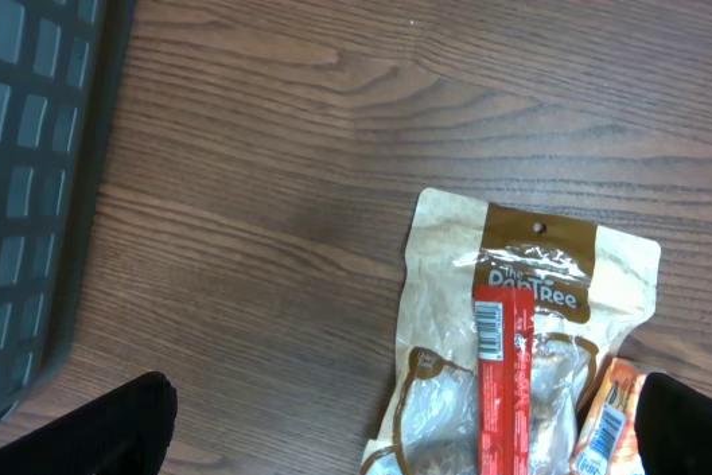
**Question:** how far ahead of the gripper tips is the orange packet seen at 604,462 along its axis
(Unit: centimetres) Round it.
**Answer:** Close to 10 cm.

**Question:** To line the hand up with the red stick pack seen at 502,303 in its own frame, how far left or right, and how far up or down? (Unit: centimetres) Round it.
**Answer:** Shift 6 cm right and 7 cm down.

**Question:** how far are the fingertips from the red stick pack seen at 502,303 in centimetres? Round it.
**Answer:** Around 16 cm, I'd say.

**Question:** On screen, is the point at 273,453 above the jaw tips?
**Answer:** No.

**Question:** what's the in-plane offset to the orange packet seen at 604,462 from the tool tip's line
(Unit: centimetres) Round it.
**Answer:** Shift 12 cm right and 15 cm down.

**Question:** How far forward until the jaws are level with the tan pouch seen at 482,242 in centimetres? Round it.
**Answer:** Around 17 cm to go.

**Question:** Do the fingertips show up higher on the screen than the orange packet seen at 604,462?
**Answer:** Yes.

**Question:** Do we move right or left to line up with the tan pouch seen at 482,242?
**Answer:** Looks like right.

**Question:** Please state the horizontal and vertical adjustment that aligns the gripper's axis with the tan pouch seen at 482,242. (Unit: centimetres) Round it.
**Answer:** The gripper should go 5 cm right and 4 cm down.

